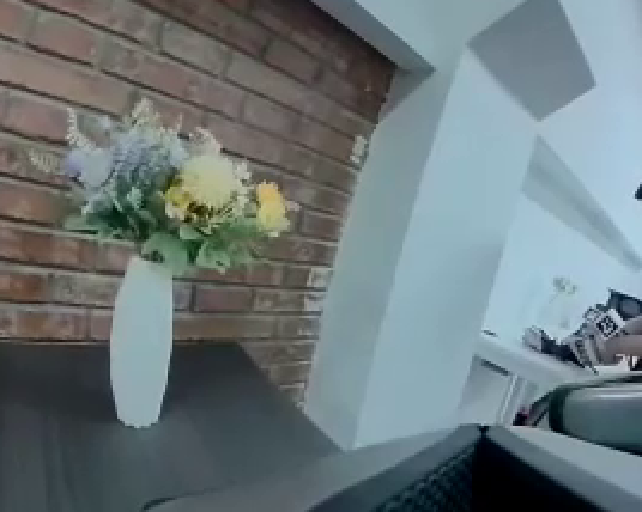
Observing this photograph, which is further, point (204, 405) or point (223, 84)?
point (223, 84)

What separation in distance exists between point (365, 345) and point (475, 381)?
3.280 feet

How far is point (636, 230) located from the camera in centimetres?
220.6

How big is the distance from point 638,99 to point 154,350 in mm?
2591

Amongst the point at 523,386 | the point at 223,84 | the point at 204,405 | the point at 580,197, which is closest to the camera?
the point at 204,405

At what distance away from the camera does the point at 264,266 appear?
0.774 m

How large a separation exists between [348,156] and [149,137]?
511 millimetres

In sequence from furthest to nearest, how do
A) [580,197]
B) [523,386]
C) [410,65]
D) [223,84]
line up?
[523,386] > [580,197] > [410,65] > [223,84]

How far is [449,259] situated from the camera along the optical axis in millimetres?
803

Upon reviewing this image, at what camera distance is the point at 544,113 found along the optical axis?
823 mm

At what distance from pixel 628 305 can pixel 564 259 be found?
1.950 feet

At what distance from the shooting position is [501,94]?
742 mm

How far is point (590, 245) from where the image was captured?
195.7 cm

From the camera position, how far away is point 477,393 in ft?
4.979

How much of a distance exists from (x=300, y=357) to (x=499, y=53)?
836 millimetres

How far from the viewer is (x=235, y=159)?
0.684 meters

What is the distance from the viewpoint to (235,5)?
1.932ft

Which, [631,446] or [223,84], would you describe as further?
[223,84]

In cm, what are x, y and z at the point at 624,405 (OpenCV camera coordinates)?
(12.5, 7.0, 11.2)

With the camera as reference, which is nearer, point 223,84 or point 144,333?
point 144,333

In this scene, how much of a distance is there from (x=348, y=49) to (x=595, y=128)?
1214 millimetres

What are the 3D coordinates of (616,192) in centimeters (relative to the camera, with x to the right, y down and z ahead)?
(167.5, -39.7, 159.6)

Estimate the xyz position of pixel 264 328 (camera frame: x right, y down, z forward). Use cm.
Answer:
(-12.3, 15.4, 81.2)
